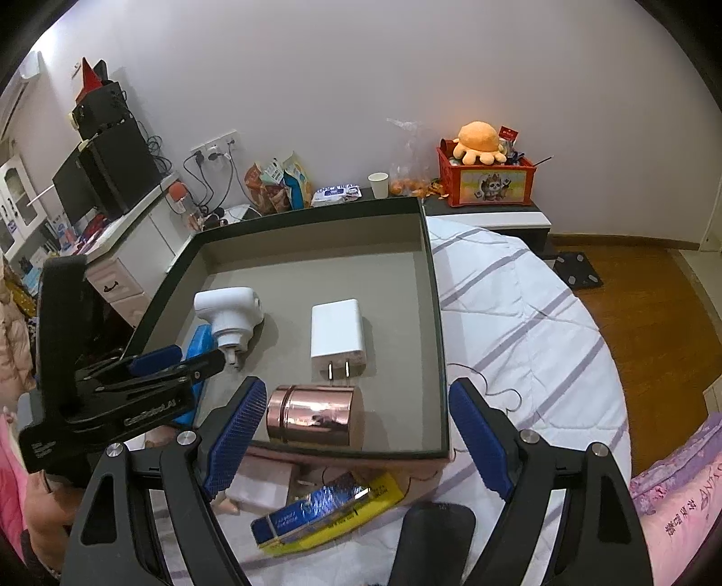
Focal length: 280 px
the black phone @ (433, 541) range from camera - 4.6 inches
the white striped quilt @ (519, 316) distance from viewpoint - 8.3 inches
viewer distance to the copper tin @ (316, 415) - 5.8 inches
farther-by the red toy crate @ (488, 180) vs the pale pink carton @ (266, 487) - 25.6 inches
front-most of the point at (275, 510), the point at (566, 178) - the point at (275, 510)
estimated depth of the point at (545, 331) - 7.7 inches
range to the point at (452, 253) - 10.9 inches
